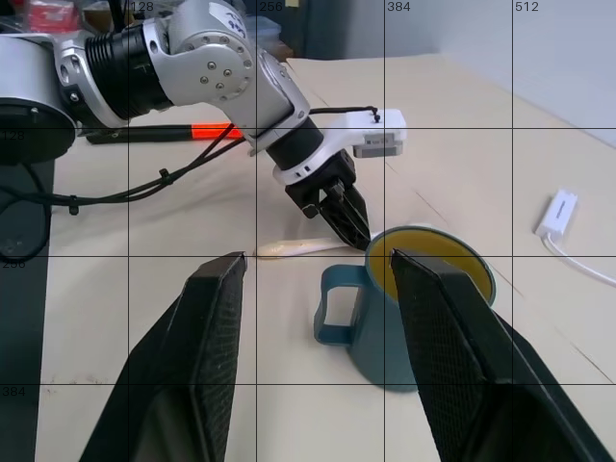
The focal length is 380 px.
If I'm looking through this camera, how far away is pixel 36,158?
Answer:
256 mm
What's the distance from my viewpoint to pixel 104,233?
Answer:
357 mm
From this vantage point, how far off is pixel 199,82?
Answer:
254 mm
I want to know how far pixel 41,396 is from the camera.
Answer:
246 mm
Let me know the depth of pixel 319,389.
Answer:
269 mm
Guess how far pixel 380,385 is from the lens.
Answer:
269 mm
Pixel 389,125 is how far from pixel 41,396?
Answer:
313 mm
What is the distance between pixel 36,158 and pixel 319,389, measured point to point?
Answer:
253 mm
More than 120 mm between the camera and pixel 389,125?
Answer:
yes
